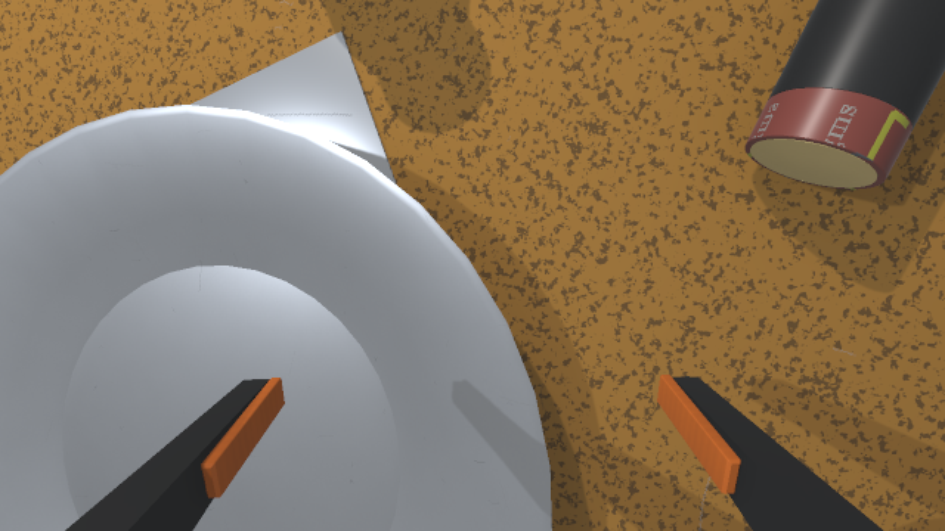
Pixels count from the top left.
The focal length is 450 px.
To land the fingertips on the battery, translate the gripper 0.090 metres right, 0.063 metres up and 0.027 metres forward.
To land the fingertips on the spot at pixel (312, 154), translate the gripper 0.049 metres left, 0.047 metres up and 0.056 metres forward.
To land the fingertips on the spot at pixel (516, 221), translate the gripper 0.015 metres right, 0.024 metres up and 0.064 metres forward.
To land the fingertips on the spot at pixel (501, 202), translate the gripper 0.010 metres right, 0.031 metres up and 0.067 metres forward.
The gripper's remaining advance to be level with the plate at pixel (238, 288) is 0.070 metres.
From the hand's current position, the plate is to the left.
